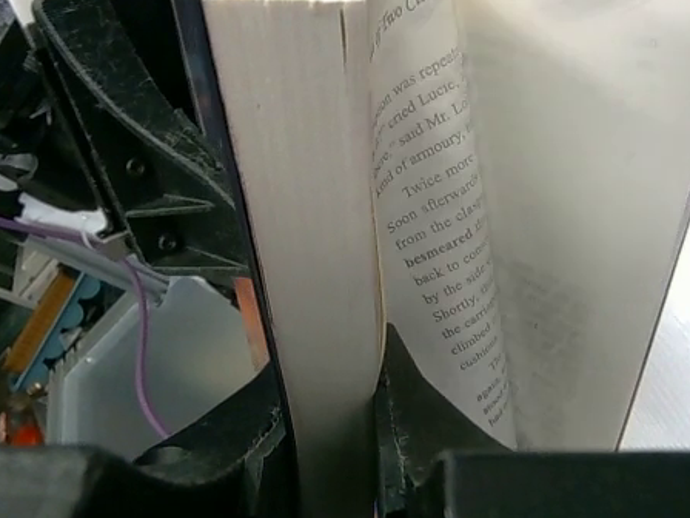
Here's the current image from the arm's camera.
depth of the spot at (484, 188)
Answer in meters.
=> Close to 0.17 m.
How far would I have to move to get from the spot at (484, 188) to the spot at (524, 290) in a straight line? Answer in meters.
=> Around 0.03 m, point to point.
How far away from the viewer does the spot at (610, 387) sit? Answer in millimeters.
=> I'd estimate 172 mm.
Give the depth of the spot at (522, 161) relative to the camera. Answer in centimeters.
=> Roughly 16 cm from the viewpoint.
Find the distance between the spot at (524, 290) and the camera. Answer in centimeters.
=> 18 cm from the camera.
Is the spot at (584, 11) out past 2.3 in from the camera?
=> Yes.
